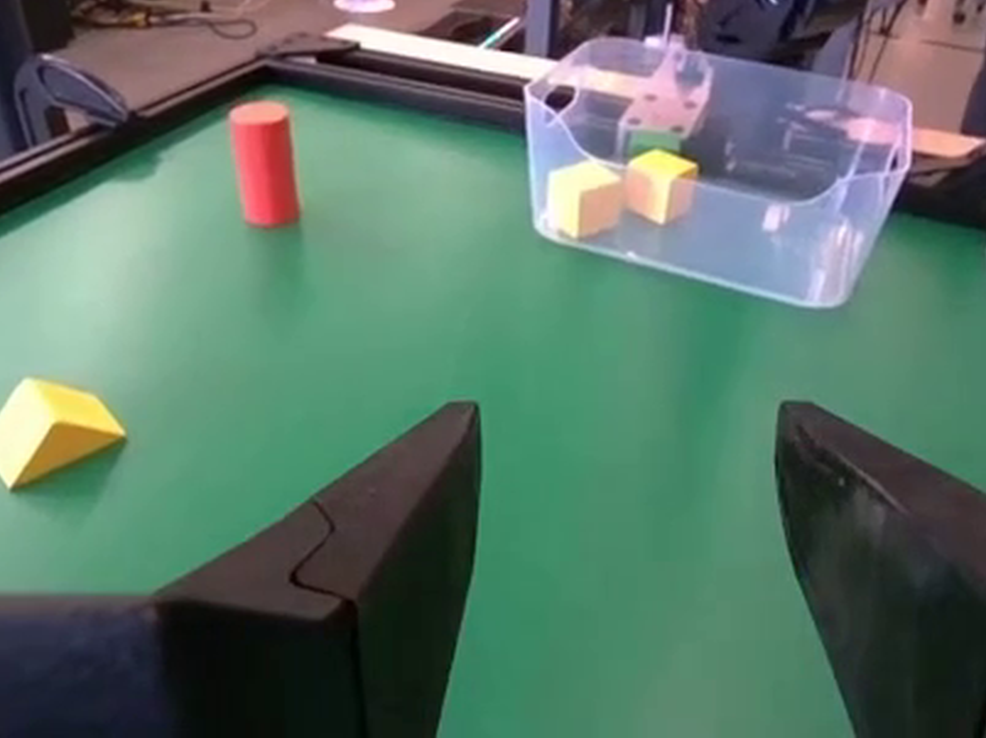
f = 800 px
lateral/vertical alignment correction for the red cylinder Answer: 0.168 m to the left, then 0.003 m up
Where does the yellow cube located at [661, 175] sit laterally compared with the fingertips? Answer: 0.037 m to the right
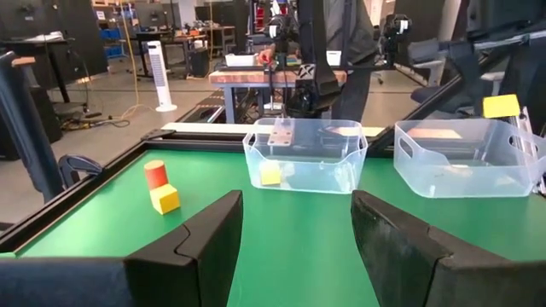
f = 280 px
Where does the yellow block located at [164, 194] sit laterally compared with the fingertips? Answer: 0.171 m to the left
